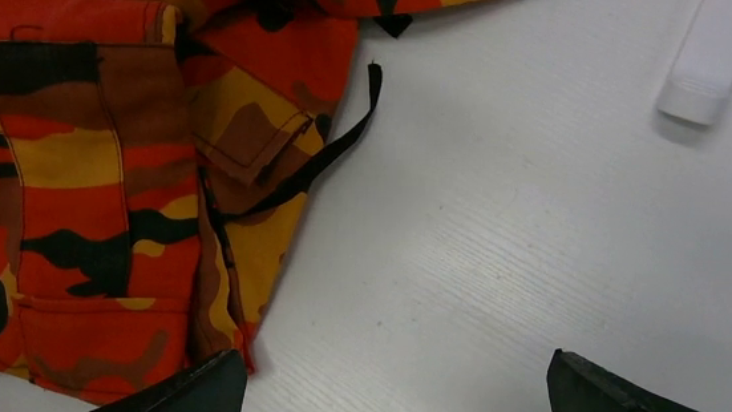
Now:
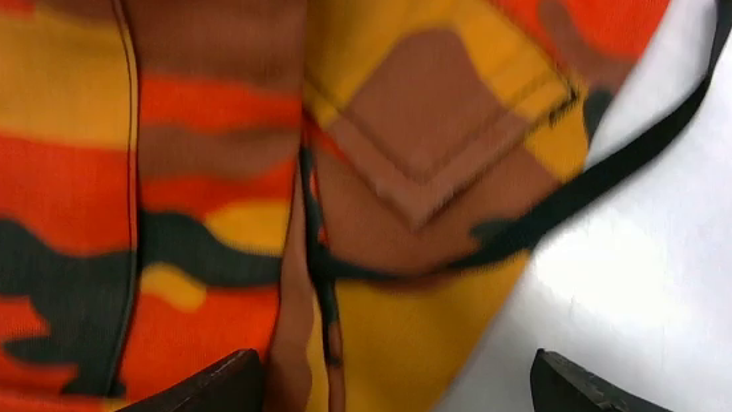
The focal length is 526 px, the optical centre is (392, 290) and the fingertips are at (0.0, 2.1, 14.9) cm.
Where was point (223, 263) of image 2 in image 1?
[171, 231]
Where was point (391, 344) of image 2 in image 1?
[253, 249]
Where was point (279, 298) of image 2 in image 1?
[200, 241]
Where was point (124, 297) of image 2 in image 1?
[125, 257]
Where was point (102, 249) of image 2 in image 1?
[112, 235]
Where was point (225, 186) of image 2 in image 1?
[163, 192]
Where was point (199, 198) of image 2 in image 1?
[153, 200]
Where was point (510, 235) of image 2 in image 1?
[293, 183]
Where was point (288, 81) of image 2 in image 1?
[186, 139]
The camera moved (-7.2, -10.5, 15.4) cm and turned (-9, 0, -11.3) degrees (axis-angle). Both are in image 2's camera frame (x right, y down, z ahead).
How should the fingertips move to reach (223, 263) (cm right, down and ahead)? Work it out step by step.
Same point in image 1: (171, 231)
Lens distortion: small
With the camera's turn undone = (171, 231) rotated by (9, 0, 11.3) degrees = (187, 101)
Parallax in y = 101 - 263 = -162 px
Pixels from centre = 101 - 290 = -189 px
Depth = (focal length * move down - pixels from centre * move ahead) / parallax = (526 * (-10.5) - (-189) * 15.4) / (-162) = (-5523 - (-2910.6)) / (-162) = -2612.4 / (-162) = 16.1 cm
Right of the camera = (x - centre x) * depth / focal length = (223 - 392) * 16.1 / 526 = -5.2 cm
Down from the camera = (y - centre y) * depth / focal length = (263 - 290) * 16.1 / 526 = -0.8 cm
Offset = (right, down, depth) - fingertips = (-5.2, -0.8, 16.1) - (0.0, 2.1, 14.9) = (-5.2, -2.9, 1.2) cm
Would closing now pinch that exact spot? no
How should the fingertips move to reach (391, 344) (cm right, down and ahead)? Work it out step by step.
Same point in image 1: (253, 249)
Lens distortion: small
With the camera's turn undone = (253, 249) rotated by (9, 0, 11.3) degrees = (268, 137)
Parallax in y = 137 - 344 = -207 px
Pixels from centre = 137 - 290 = -153 px
Depth = (focal length * move down - pixels from centre * move ahead) / parallax = (526 * (-10.5) - (-153) * 15.4) / (-207) = (-5523 - (-2356.2)) / (-207) = -3166.8 / (-207) = 15.3 cm
Right of the camera = (x - centre x) * depth / focal length = (391 - 392) * 15.3 / 526 = 0.0 cm
Down from the camera = (y - centre y) * depth / focal length = (344 - 290) * 15.3 / 526 = 1.6 cm
Offset = (right, down, depth) - fingertips = (0.0, 1.6, 15.3) - (0.0, 2.1, 14.9) = (0.0, -0.5, 0.4) cm
Would closing now pinch that exact spot? maybe
